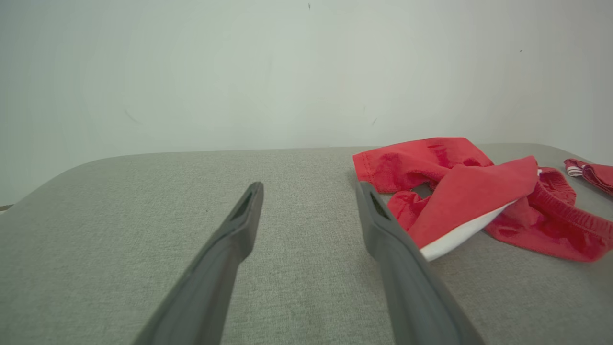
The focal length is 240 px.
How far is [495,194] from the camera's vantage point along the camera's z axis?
18.7 cm

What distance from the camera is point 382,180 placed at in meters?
0.27

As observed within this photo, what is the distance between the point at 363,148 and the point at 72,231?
0.41 meters

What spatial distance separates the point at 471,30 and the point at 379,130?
0.30m

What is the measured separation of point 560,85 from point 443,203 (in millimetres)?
780

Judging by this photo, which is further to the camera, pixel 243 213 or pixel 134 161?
pixel 134 161

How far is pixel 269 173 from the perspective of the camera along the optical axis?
1.057ft

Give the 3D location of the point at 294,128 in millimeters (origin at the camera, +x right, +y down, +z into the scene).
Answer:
(-23, -89, 565)

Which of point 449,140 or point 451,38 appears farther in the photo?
point 451,38

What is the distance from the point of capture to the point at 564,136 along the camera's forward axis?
0.69m

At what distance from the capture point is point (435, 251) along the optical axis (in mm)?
164

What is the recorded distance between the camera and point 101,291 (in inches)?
6.76

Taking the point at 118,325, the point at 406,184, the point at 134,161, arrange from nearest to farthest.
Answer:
the point at 118,325 → the point at 406,184 → the point at 134,161

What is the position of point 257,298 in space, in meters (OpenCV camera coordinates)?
(-0.034, 0.098, 0.171)

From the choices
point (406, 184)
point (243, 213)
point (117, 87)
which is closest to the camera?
point (243, 213)

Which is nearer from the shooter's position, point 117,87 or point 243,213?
point 243,213

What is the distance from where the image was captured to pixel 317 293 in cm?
17.5

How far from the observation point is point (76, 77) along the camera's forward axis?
45.3 centimetres

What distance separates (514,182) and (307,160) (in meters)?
0.25

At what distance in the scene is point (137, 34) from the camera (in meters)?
0.44

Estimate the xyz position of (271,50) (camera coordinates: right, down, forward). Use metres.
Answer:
(-0.068, -0.240, 0.483)

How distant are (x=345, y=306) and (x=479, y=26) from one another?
26.08 inches

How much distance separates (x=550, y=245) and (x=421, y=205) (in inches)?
4.95
